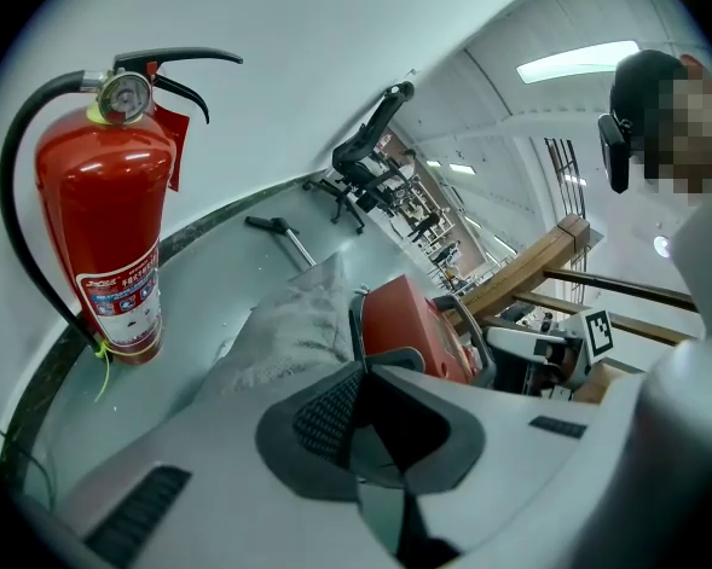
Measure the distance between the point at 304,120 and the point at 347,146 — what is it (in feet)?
2.508

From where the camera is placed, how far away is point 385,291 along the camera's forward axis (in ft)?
0.700

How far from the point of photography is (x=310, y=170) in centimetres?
134.4

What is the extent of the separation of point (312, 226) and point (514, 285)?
3.937ft

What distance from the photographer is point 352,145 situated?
3.700ft

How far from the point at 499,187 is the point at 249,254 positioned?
193.30 inches

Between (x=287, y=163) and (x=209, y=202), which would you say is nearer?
(x=209, y=202)

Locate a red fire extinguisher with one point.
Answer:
(104, 227)

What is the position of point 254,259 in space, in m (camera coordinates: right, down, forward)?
(-0.363, -0.088, 0.602)

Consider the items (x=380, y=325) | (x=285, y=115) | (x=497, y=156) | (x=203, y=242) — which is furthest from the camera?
(x=497, y=156)

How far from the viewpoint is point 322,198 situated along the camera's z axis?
1513mm

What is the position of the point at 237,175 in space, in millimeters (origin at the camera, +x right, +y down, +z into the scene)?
(-364, -328, 449)

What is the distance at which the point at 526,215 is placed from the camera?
113.70 inches

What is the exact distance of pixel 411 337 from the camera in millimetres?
152

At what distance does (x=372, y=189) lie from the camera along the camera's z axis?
1.289 metres

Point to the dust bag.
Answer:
(287, 330)

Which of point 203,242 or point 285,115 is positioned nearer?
point 285,115

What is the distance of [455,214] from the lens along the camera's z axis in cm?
505.2

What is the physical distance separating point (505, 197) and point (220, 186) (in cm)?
504.9
